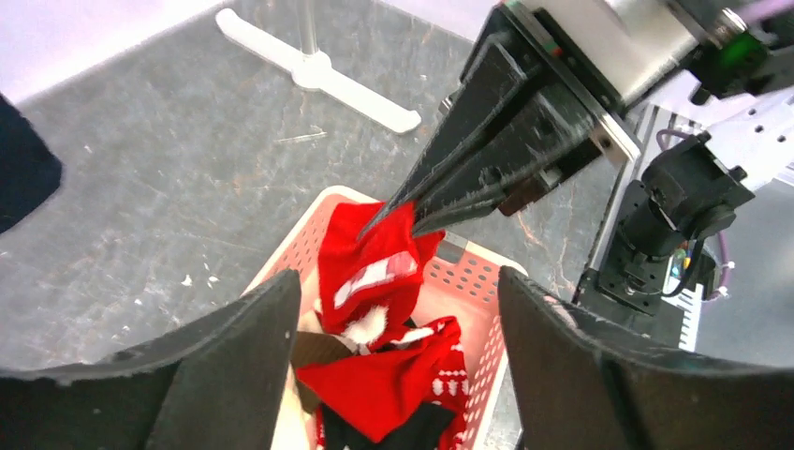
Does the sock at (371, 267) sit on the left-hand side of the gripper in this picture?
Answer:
Yes
